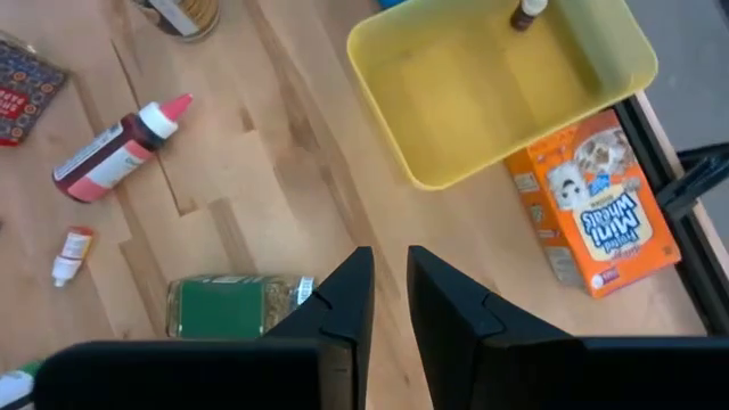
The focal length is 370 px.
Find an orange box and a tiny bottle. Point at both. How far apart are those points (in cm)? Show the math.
Orange box: pixel (606, 238), depth ≈ 26.3 cm
Tiny bottle: pixel (125, 146), depth ≈ 28.0 cm
Gap across the image ≈ 36.2 cm
Depth gap = 28.0 − 26.3 = 1.7 cm
Total distance = √(gap across the image² + depth gap²) = √(36.2² + 1.7²) = 36.2 cm
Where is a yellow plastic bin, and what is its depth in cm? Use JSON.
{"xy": [474, 85], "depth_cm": 31.2}
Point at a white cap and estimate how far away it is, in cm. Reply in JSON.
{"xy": [66, 265], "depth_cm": 29.1}
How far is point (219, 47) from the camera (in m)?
0.318
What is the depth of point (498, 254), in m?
0.301
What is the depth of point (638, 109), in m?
0.293
